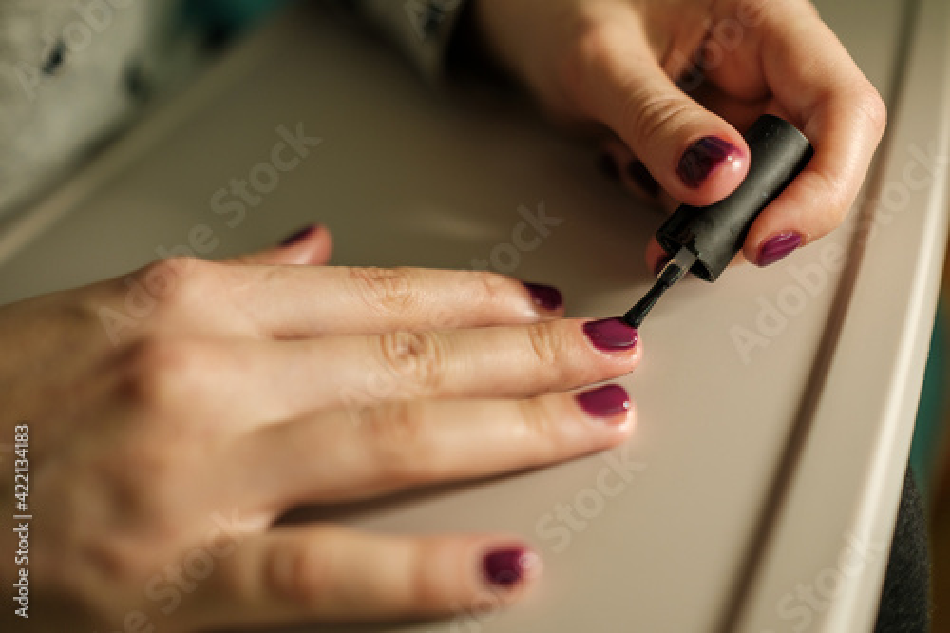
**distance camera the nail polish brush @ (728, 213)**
21.4cm

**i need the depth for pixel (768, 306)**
22.1cm

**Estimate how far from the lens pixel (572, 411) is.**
20.4cm

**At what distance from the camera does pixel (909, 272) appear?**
21.8cm

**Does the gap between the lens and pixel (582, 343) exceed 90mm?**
yes

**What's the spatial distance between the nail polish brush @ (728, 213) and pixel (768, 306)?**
2.3cm

